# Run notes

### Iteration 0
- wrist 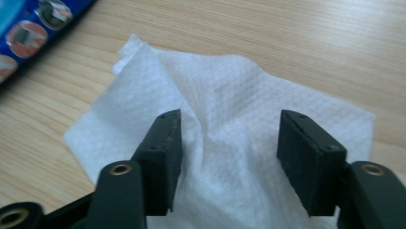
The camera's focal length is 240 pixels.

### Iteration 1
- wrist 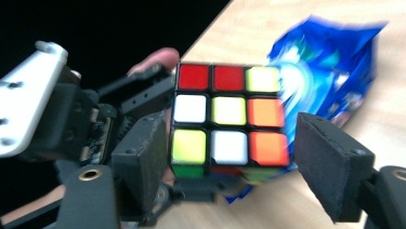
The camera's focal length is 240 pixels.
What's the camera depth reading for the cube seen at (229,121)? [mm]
120

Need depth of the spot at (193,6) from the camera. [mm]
986

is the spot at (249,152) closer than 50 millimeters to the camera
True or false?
False.

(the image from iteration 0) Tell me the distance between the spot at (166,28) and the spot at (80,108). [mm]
72

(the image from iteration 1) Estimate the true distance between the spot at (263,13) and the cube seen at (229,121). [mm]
355

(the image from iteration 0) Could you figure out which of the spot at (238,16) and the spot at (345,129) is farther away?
spot at (238,16)

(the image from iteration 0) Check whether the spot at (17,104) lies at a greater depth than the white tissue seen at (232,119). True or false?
True.

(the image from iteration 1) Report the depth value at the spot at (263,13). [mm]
410

